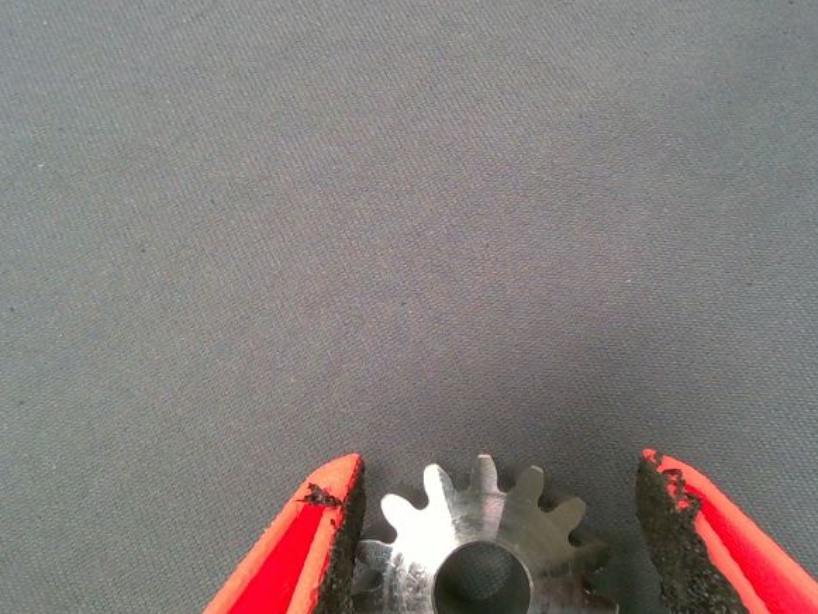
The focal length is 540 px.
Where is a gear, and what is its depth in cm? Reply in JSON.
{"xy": [486, 538], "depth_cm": 8.8}
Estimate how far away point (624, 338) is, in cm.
12.0
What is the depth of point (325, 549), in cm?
7.0
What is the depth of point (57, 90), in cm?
12.4
